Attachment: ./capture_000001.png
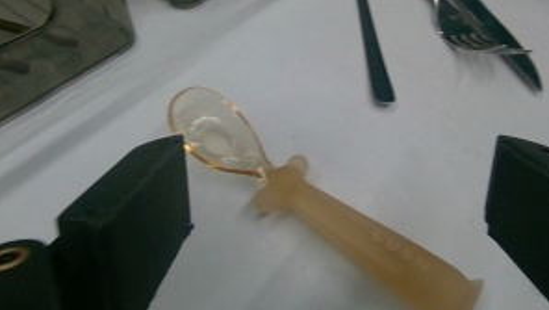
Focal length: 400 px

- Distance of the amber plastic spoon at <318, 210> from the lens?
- 14.1 centimeters.
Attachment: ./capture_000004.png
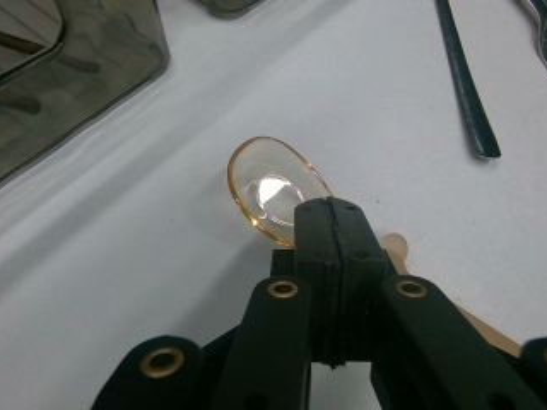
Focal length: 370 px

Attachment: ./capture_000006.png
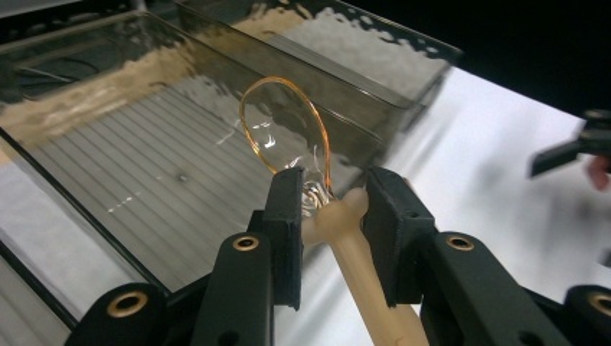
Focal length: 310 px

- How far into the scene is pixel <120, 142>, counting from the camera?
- 27.6 centimeters.
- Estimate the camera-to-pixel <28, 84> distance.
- 24.7 centimeters.
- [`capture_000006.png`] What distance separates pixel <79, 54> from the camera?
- 26.6 centimeters.
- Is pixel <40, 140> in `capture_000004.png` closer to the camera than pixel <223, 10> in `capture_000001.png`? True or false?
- True.
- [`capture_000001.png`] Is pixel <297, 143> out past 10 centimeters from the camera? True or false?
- True.
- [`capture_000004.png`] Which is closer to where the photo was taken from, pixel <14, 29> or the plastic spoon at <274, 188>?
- The plastic spoon at <274, 188>.
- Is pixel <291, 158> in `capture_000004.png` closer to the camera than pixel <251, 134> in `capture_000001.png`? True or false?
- True.
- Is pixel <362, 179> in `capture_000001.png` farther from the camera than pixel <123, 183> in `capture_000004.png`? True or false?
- True.
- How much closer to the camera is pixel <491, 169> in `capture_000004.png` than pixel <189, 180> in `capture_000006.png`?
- 12.3 centimeters.
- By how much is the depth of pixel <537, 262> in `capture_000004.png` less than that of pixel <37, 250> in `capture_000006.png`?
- 8.6 centimeters.
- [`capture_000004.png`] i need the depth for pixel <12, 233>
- 11.8 centimeters.
